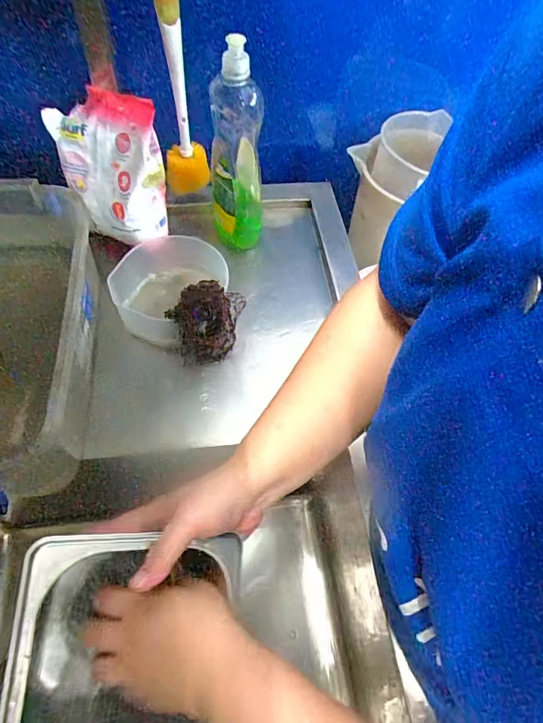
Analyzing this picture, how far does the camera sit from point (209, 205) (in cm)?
76.0

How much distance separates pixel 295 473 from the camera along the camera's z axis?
1.226 feet

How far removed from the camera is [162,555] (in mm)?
321

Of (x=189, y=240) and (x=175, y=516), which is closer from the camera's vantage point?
(x=175, y=516)

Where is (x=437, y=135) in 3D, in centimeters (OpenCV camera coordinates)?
(29.3, -40.1, 78.4)

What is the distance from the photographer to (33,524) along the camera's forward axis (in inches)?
27.53

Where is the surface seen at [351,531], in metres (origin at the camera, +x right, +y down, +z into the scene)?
(0.130, 0.278, 0.724)

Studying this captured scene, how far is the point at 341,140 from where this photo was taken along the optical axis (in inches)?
29.14

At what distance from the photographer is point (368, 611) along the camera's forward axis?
2.186ft

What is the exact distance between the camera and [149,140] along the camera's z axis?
0.568 meters

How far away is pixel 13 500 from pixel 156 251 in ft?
1.463

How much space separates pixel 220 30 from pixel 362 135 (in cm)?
33.6

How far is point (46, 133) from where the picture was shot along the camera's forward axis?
57.1cm

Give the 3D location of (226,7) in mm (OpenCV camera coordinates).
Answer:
(-44, -345, 431)

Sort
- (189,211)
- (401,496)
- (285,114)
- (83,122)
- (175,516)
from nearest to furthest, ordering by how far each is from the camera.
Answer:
(401,496) → (175,516) → (83,122) → (285,114) → (189,211)

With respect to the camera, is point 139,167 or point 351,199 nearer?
point 139,167

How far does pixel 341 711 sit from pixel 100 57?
685 mm

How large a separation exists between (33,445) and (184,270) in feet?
1.211

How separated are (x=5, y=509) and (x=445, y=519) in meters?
0.673

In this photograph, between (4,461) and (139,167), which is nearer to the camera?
(139,167)

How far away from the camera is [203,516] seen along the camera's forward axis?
0.337 m

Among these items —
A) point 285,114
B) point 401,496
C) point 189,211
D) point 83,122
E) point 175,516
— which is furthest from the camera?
point 189,211

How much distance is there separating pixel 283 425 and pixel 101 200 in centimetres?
44.4
